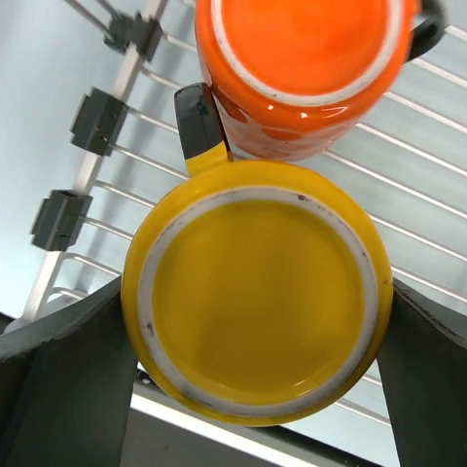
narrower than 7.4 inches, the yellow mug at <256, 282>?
yes
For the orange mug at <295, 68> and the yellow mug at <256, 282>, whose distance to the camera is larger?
the orange mug
